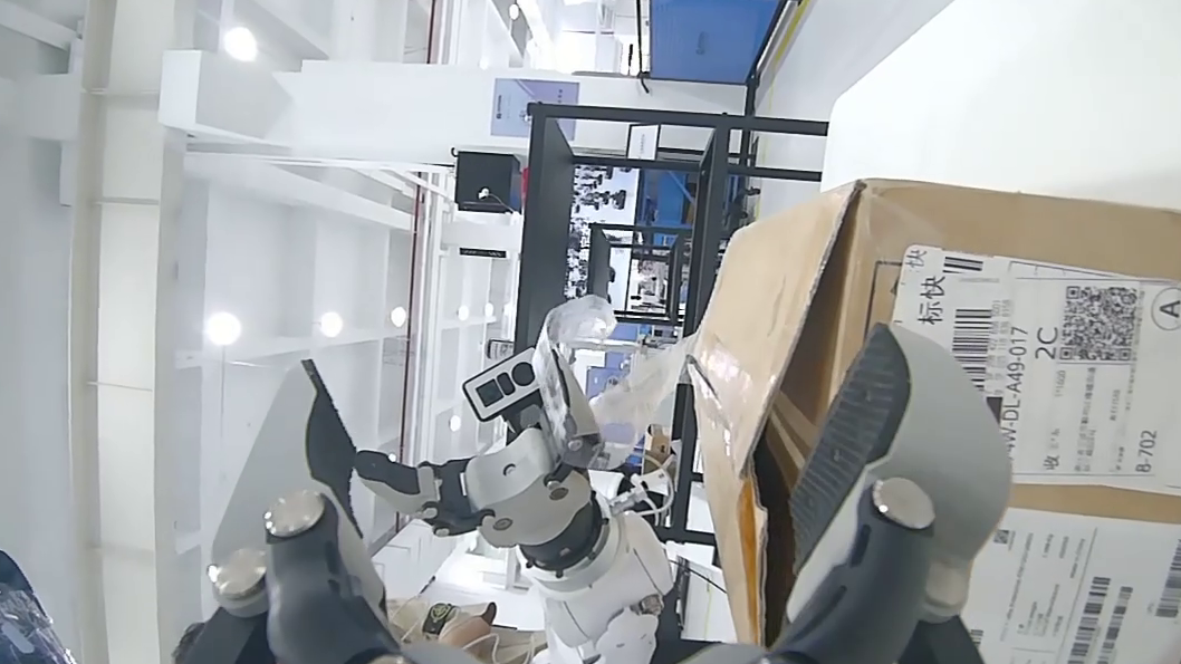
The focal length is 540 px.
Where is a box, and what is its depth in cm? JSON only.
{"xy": [1112, 334], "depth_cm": 18.8}
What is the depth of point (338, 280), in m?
4.98
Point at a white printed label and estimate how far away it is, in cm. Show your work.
Pixel: (1107, 379)
Edge pixels: (1046, 484), (1078, 271)
Span in the image = sqrt((1078 - 1046)^2 + (484 - 271)^2) = 215 px
True span ≈ 7.9 cm
Depth = focal length * true span / span in the image = 540 * 7.9 / 215 = 19.8 cm
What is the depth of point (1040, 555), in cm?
19.5
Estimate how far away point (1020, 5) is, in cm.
36.2
